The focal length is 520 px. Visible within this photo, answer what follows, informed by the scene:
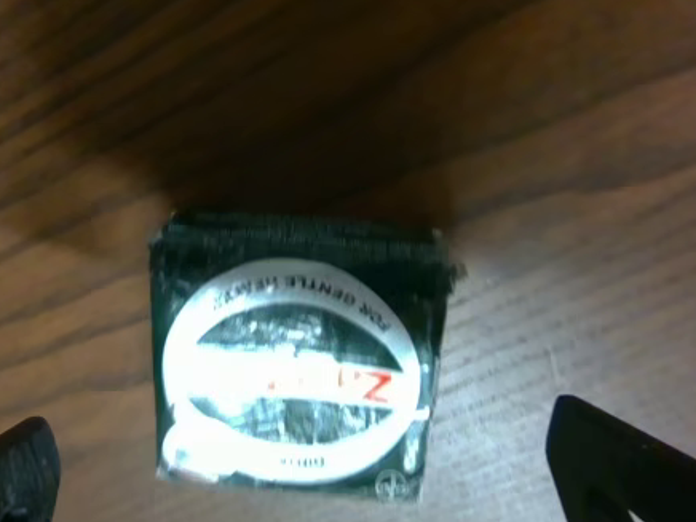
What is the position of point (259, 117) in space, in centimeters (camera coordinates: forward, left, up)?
(11.9, 2.1, 3.3)

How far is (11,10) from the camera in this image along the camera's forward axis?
111 mm

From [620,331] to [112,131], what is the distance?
13.3cm

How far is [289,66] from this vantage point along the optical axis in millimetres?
116

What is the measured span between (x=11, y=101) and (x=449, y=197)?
0.108 m

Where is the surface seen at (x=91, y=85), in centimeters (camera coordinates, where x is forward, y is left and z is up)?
(11.6, 6.0, 4.2)

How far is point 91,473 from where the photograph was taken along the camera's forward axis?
0.481 ft

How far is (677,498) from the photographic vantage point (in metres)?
0.070

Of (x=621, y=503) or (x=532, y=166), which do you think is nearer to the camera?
(x=621, y=503)

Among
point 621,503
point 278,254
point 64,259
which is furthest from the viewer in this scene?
point 64,259

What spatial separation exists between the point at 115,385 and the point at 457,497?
101 mm

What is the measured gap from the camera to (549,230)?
12.8cm

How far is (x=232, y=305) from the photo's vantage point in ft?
0.349

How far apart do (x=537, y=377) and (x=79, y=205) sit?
12.5cm

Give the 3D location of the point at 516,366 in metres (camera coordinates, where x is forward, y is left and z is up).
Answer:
(0.138, -0.043, -0.027)

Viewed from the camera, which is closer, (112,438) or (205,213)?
(205,213)

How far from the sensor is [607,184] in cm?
12.5

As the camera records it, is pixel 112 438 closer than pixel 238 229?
No

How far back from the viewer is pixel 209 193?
0.124 meters

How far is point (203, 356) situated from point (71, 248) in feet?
0.169

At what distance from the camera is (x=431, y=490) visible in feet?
0.488

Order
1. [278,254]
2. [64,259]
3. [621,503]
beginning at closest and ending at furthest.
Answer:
1. [621,503]
2. [278,254]
3. [64,259]

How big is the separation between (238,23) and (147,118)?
31 mm
